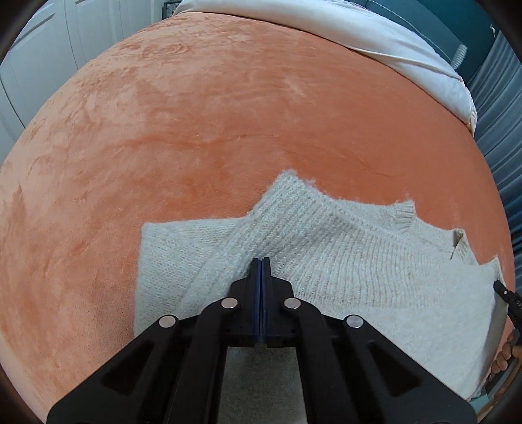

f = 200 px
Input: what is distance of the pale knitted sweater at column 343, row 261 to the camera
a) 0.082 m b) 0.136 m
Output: b
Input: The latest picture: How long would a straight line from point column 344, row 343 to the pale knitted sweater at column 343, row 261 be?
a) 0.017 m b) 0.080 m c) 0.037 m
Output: b
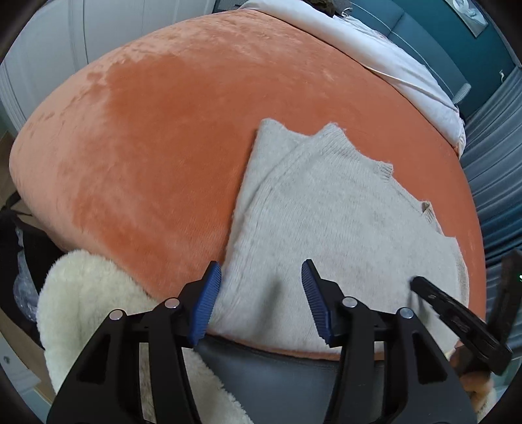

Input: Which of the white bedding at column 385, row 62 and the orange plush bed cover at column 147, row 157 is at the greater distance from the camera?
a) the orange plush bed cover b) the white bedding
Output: b
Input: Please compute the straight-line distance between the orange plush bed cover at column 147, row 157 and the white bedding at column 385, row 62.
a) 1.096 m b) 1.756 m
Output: a
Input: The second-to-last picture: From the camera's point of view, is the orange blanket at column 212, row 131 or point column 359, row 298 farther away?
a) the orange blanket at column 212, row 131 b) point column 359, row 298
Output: a
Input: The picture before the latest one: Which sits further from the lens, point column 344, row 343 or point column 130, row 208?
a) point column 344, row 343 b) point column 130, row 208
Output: b
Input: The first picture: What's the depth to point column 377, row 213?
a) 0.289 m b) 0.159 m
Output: b
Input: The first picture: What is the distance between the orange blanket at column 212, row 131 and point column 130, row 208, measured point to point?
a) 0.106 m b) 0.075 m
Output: a
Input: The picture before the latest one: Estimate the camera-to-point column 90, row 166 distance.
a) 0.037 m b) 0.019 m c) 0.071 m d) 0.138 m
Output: d
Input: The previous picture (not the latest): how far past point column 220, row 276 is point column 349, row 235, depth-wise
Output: 0.027 m
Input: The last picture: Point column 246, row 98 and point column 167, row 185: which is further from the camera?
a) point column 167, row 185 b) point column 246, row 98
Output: b
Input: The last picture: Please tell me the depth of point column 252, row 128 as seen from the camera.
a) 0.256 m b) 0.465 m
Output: a
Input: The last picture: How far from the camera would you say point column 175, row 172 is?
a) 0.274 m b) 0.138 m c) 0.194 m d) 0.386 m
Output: c
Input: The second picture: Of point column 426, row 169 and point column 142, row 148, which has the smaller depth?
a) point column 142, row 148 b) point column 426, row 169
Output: a
